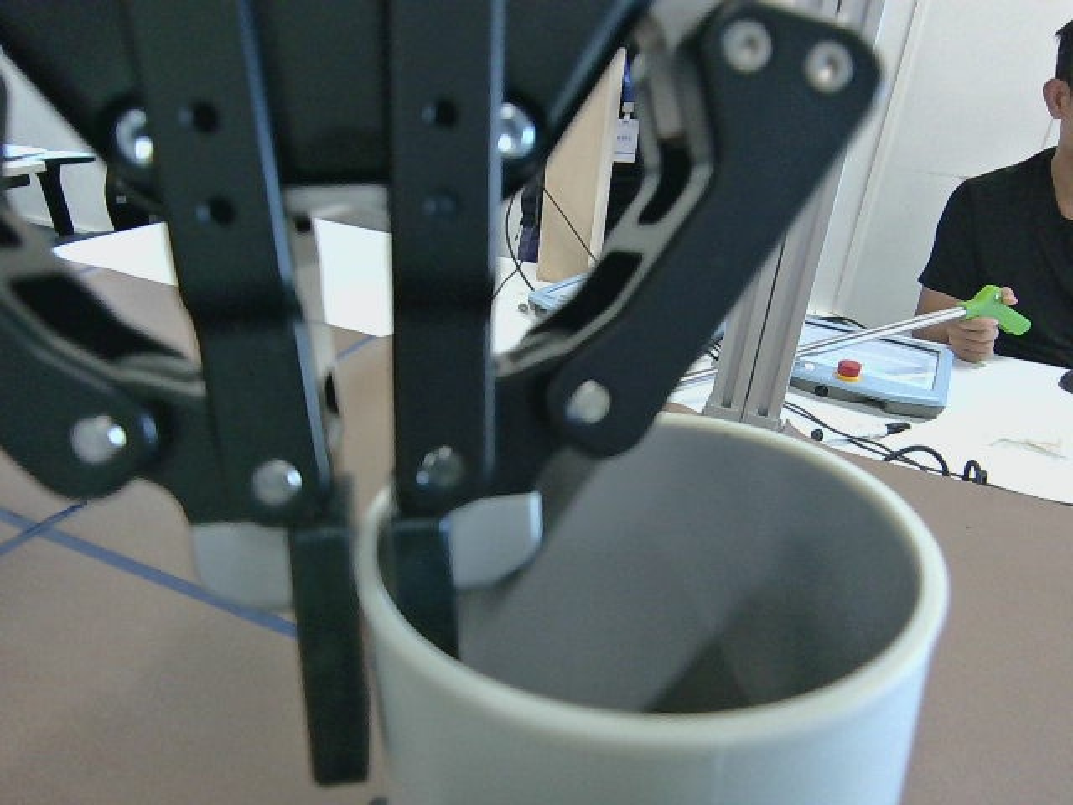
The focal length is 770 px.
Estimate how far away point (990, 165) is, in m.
2.184
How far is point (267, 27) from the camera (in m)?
0.080
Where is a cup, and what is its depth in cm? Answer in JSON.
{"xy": [716, 633], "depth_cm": 15.5}
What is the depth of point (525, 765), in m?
0.083
